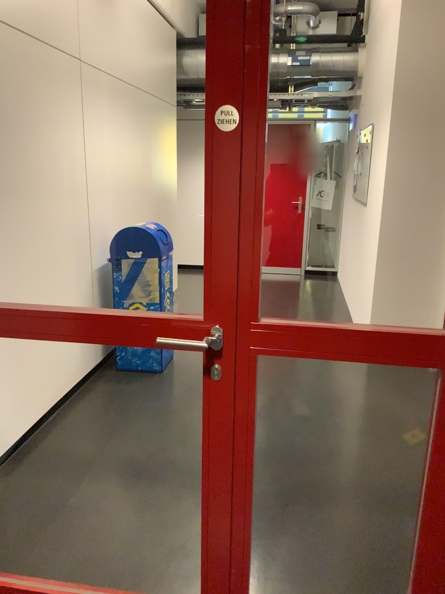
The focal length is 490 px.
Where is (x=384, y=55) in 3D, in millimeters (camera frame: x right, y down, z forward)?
(1246, -1848, 3818)

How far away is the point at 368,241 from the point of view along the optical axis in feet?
13.2

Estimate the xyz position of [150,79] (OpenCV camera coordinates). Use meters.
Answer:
(-0.70, -2.09, 4.78)

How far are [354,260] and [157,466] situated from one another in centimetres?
267

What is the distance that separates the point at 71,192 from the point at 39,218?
446 mm

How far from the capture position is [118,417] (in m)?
3.04

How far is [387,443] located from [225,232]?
2.04 m

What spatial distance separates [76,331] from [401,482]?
1.85m

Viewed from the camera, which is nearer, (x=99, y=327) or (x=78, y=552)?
(x=99, y=327)

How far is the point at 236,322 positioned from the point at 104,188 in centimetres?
261

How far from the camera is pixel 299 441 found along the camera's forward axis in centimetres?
283

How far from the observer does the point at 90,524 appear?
2.12 m

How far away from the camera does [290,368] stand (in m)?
3.71

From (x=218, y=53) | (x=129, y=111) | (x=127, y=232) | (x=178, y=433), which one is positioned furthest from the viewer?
(x=129, y=111)

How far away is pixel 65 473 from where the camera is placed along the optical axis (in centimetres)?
247

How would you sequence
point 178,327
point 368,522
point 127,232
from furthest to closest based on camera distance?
point 127,232 > point 368,522 > point 178,327

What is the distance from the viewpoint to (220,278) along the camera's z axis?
1.31 meters

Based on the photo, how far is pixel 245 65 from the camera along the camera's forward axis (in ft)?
3.85

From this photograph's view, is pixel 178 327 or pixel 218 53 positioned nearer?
pixel 218 53

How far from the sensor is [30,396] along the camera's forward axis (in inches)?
108

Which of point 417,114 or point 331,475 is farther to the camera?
point 417,114

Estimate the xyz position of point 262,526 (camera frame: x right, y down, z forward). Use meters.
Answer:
(0.17, 1.00, 2.14)

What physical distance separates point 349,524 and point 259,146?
1.73 m
